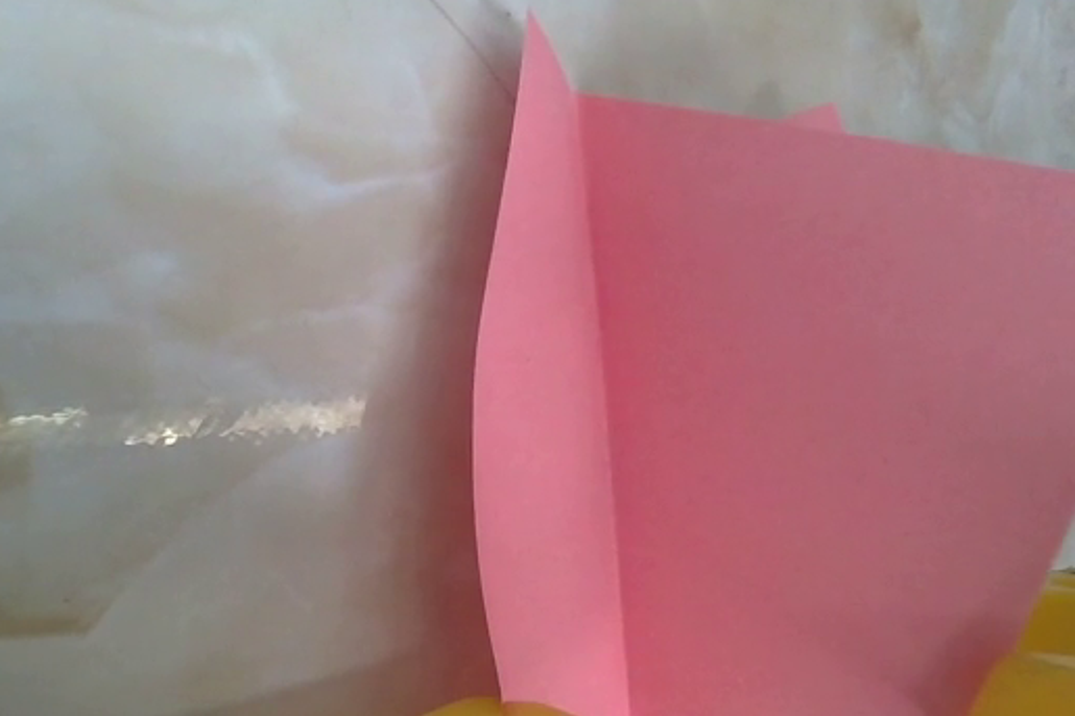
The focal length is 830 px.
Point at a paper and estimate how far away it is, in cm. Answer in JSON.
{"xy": [856, 353], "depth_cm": 9.9}
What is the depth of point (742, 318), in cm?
10.5
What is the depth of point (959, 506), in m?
0.098
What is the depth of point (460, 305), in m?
0.105
